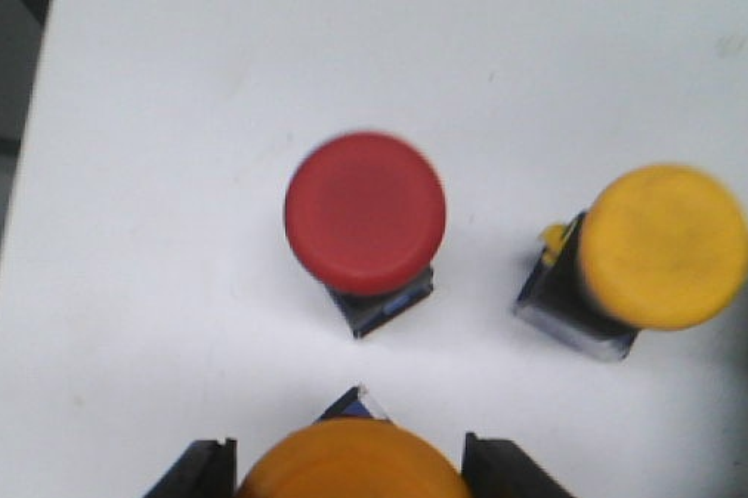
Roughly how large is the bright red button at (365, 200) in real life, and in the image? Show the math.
Actual size ≈ 3.9 cm
Edge pixels: (365, 133), (365, 294)
Apparent size = 294 − 133 = 161 px
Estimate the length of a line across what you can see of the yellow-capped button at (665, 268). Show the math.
Actual size ≈ 3.8 cm
Edge pixels: (665, 164), (665, 328)
Apparent size = 328 − 164 = 164 px
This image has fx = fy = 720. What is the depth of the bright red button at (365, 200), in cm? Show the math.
Distance = focal length × actual size ÷ apparent size = 720 × 3.9 ÷ 161 = 17.4 cm
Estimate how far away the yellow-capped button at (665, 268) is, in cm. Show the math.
Distance = focal length × actual size ÷ apparent size = 720 × 3.8 ÷ 164 = 16.7 cm
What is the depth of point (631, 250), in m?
0.168
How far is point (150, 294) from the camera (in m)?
0.247
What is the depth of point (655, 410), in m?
0.237
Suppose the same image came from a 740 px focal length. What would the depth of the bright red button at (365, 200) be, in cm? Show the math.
Distance = focal length × actual size ÷ apparent size = 740 × 3.9 ÷ 161 = 17.9 cm
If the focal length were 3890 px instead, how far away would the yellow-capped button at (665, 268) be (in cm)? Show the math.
Distance = focal length × actual size ÷ apparent size = 3890 × 3.8 ÷ 164 = 90.1 cm
